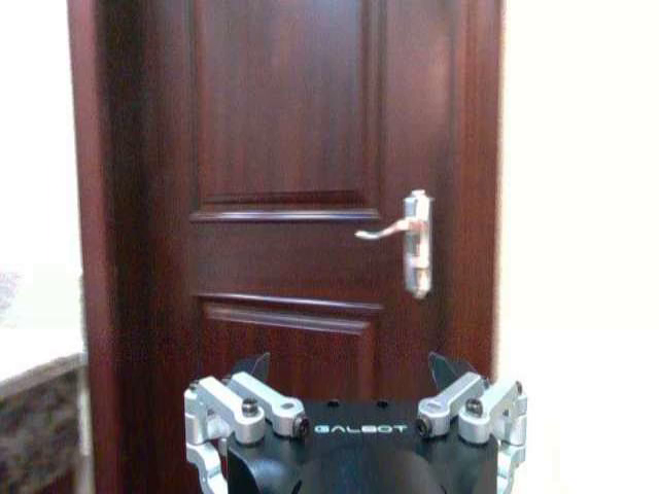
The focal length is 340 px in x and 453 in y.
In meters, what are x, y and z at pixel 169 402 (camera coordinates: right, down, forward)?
(-0.404, 0.283, 0.830)

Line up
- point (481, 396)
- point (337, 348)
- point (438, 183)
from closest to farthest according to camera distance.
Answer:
1. point (481, 396)
2. point (438, 183)
3. point (337, 348)

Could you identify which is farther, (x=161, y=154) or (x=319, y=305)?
(x=161, y=154)

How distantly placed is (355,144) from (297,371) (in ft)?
1.213

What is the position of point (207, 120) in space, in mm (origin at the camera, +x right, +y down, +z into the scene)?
(-279, -219, 752)

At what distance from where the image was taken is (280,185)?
0.701 m

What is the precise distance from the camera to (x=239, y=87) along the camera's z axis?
28.38 inches

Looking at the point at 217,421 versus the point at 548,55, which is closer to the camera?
the point at 217,421

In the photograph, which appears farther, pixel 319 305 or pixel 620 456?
pixel 319 305

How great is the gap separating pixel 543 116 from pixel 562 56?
61 millimetres

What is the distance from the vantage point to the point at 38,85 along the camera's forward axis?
79.2 centimetres

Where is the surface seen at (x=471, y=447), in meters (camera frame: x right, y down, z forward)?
(0.050, 0.053, 0.121)

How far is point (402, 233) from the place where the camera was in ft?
2.024

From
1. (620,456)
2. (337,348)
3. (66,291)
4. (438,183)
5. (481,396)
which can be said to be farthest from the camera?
(66,291)

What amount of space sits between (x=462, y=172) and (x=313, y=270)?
12.84 inches

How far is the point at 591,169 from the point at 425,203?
0.236 meters

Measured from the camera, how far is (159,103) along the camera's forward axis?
789mm

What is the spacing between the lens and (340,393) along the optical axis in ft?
2.233

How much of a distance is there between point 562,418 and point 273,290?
52.5 cm

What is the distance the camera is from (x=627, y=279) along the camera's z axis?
427 millimetres

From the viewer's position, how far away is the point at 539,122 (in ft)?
1.479

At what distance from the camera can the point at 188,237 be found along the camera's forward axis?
0.783 meters

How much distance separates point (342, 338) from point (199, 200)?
404 millimetres
